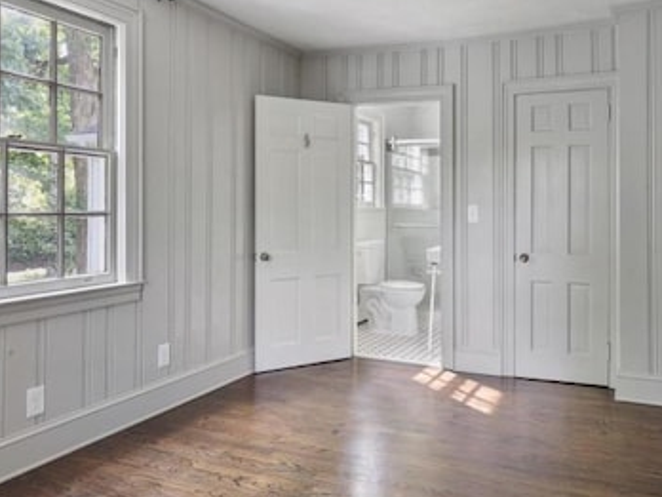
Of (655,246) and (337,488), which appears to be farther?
(655,246)

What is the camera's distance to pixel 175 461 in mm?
2833

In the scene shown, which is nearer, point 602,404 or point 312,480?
point 312,480

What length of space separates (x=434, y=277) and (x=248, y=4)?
10.2 feet

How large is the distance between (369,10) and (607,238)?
83.8 inches

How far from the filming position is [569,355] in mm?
3725

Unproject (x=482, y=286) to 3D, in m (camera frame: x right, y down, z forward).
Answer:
(1.10, 0.27, 4.01)

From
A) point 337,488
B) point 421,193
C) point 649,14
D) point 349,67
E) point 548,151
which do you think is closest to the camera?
point 337,488

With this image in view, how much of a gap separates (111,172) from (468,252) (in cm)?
235

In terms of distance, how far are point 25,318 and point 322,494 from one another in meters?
1.53

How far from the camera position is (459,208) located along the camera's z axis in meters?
4.05

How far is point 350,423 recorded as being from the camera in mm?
3186

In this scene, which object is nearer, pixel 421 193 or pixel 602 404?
pixel 602 404

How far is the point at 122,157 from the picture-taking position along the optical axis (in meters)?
3.19

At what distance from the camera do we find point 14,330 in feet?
8.98

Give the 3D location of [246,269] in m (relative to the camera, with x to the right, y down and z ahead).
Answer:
(-0.57, 0.14, 4.15)

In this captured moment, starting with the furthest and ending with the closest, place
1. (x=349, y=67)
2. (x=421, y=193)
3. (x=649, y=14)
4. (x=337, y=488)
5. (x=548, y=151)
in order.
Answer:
1. (x=421, y=193)
2. (x=349, y=67)
3. (x=548, y=151)
4. (x=649, y=14)
5. (x=337, y=488)

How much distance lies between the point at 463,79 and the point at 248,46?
60.9 inches

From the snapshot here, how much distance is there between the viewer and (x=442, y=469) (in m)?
2.59

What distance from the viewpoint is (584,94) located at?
11.7ft

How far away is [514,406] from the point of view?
11.0ft

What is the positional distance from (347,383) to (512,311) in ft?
4.09

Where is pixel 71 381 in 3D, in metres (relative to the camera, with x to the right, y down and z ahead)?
(-1.23, 0.64, 3.00)
